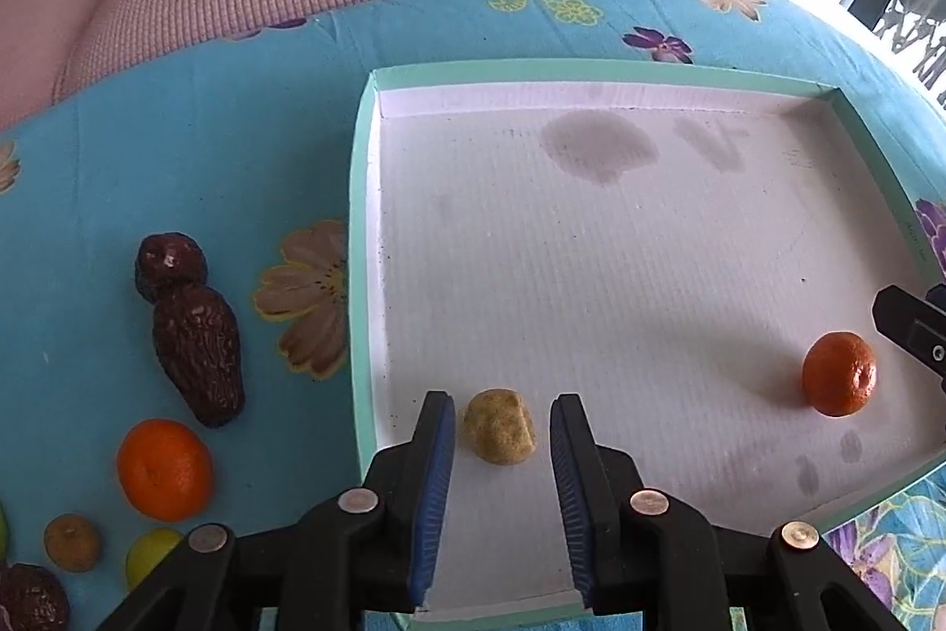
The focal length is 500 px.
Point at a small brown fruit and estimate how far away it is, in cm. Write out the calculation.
Position in the image: (499, 427)
Edge pixels: (466, 436), (531, 419)
Apparent size = √((531 − 466)² + (436 − 419)²) = 67 px
Real size ≈ 2.2 cm
Distance = focal length × real size / apparent size = 500 × 2.2 / 67 = 16.4 cm
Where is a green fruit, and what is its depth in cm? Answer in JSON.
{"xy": [155, 544], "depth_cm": 12.2}
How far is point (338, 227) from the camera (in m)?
0.22
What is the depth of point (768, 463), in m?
0.17
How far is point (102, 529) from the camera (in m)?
0.14
